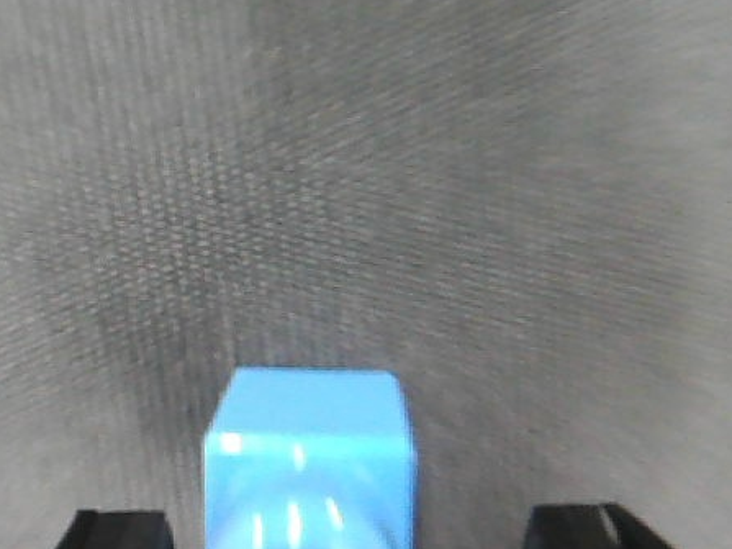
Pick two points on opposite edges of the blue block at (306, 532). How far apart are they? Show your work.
Real size ≈ 3.0 cm
Edges: (205, 530), (413, 535)
Size in pixels = √((413 - 205)² + (535 - 530)²) = 208 px
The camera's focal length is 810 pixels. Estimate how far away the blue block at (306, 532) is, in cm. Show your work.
Depth = focal length × real size / size in pixels = 810 × 3.0 / 208 = 11.7 cm
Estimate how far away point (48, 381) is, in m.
0.16
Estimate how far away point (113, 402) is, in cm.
16.3
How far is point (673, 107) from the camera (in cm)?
14.4
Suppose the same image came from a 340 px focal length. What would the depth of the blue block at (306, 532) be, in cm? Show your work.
Depth = focal length × real size / size in pixels = 340 × 3.0 / 208 = 4.9 cm
